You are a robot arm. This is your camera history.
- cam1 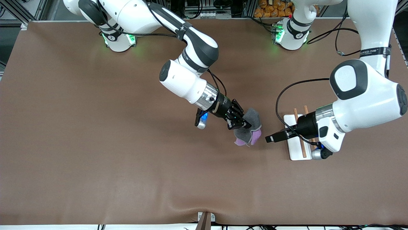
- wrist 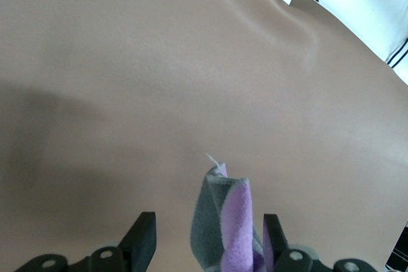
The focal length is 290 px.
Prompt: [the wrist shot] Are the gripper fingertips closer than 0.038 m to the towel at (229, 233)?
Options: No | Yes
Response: Yes

